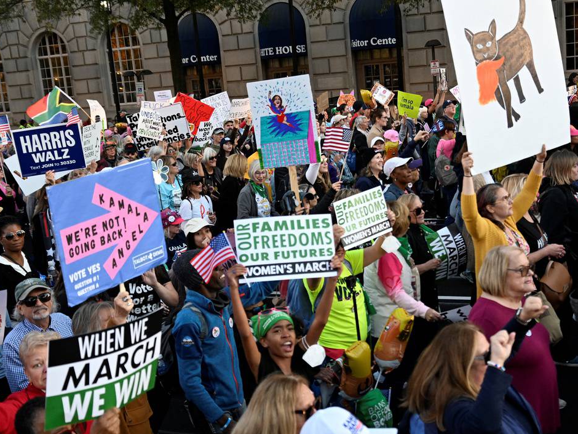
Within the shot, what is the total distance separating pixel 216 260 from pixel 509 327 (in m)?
1.95

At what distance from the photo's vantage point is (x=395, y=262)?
6158mm

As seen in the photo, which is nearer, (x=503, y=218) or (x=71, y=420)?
(x=71, y=420)

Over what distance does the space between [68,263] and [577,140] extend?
27.6 feet

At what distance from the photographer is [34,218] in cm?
946

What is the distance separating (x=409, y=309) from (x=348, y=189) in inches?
67.7

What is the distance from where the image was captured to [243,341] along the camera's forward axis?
203 inches

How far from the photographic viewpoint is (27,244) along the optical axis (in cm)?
1084

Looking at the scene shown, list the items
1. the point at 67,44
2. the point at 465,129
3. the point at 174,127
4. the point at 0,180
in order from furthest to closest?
the point at 67,44
the point at 174,127
the point at 0,180
the point at 465,129

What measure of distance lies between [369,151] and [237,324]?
8144 millimetres

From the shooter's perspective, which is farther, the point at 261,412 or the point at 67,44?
the point at 67,44

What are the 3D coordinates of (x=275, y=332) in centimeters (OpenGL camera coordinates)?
(-8, -72, -492)

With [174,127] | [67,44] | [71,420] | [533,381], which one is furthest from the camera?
[67,44]

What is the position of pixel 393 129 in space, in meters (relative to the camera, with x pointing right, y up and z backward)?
(2.14, 1.78, -16.37)

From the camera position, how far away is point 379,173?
34.0 feet

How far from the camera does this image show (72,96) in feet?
124

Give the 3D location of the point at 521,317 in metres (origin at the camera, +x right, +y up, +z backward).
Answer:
(1.22, -0.53, -4.13)

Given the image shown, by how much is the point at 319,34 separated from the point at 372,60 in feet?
7.72

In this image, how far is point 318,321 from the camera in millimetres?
5446

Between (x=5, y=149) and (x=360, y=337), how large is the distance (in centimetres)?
1314

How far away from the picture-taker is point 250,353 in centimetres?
510

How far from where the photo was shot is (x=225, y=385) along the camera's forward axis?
5148mm
